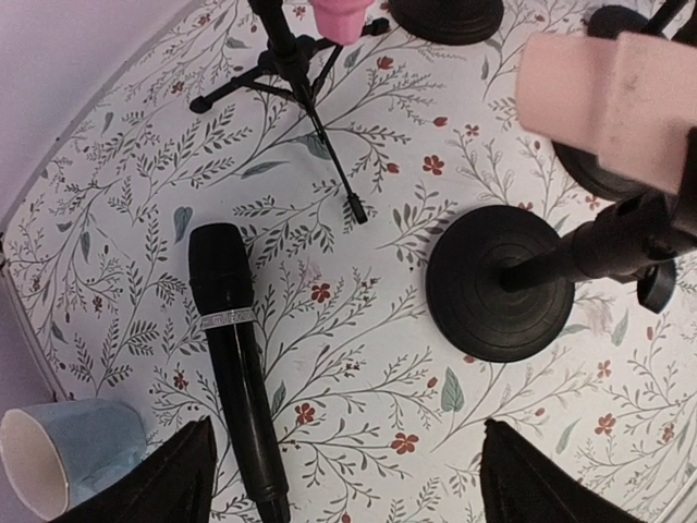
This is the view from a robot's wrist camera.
1. Does moving the pale pink microphone located at (611, 98) to the image centre require increasing its x-coordinate?
A: yes
B: no
B
2. Would the black microphone located at (219, 266) need a longer hook than the pale pink microphone located at (611, 98) to pull it in to the camera?
A: yes
B: no
A
3. If a robot misplaced the pale pink microphone located at (611, 98) onto the light blue cup's location, which direction in the image fixes it, left or right?
A: right
B: left
A
4. Which direction should the black microphone located at (219, 266) be pushed, toward the camera or away from the camera, so it ends up the same distance from the lens as the pale pink microphone located at (611, 98)?
A: toward the camera
B: away from the camera
A
5. Which has fewer pixel columns between it and the image's right edge: the black microphone located at (219, 266) or the light blue cup?
A: the black microphone
B: the light blue cup
A
